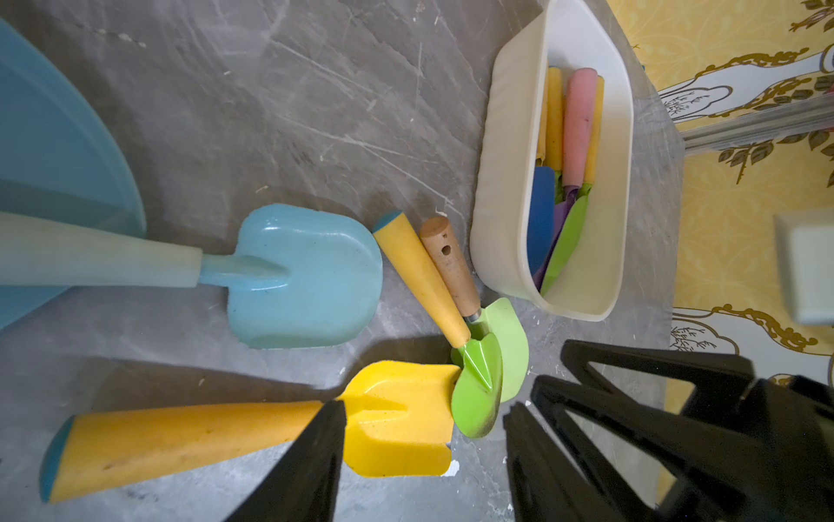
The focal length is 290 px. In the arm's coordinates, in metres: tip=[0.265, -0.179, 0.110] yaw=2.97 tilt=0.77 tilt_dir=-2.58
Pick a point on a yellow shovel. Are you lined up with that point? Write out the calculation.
Yellow shovel: pixel (120, 448)
Going straight down, the gripper lands at: (324, 347)
Error right in the image ≈ -0.082 m
Error up in the image ≈ -0.015 m
Image right, in the arm's axes = (cos(yaw), sin(yaw)) = (cos(2.97), sin(2.97)) = (-0.985, 0.171)
Image up, in the arm's axes = (-sin(yaw), cos(yaw)) = (-0.171, -0.985)
Move = error right × image right + error up × image up = -0.082 × (-0.985, 0.171) + (-0.015) × (-0.171, -0.985) = (0.083, 0.001) m
New position = tip + move = (0.265, -0.179) + (0.083, 0.001) = (0.348, -0.178) m
Length of the move = √(0.083² + 0.001²) = 0.083 m
Lined up (within 0.02 m)? 0.083 ≥ 0.02, so no
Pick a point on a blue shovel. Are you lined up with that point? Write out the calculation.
Blue shovel: pixel (299, 274)
Going straight down, the gripper lands at: (324, 347)
Error right in the image ≈ -0.011 m
Error up in the image ≈ 0.041 m
Image right, in the arm's axes = (cos(yaw), sin(yaw)) = (cos(2.97), sin(2.97)) = (-0.985, 0.171)
Image up, in the arm's axes = (-sin(yaw), cos(yaw)) = (-0.171, -0.985)
Move = error right × image right + error up × image up = -0.011 × (-0.985, 0.171) + 0.041 × (-0.171, -0.985) = (0.004, -0.042) m
New position = tip + move = (0.265, -0.179) + (0.004, -0.042) = (0.269, -0.221) m
Length of the move = √(0.004² + (-0.042)²) = 0.042 m
Lined up (within 0.02 m)? 0.042 ≥ 0.02, so no
